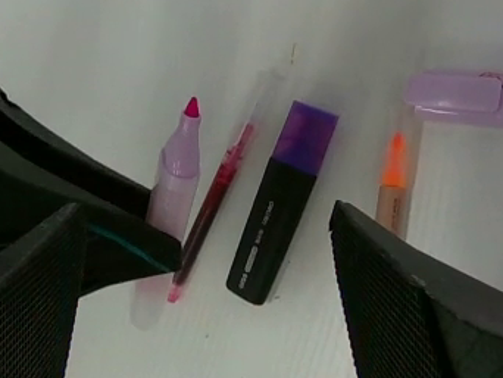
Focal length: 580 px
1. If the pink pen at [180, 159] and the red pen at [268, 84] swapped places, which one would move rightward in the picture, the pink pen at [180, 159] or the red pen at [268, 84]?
The pink pen
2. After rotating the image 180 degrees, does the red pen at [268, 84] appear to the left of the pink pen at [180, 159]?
Yes
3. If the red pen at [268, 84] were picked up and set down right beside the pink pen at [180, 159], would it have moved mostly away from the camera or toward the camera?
Toward the camera
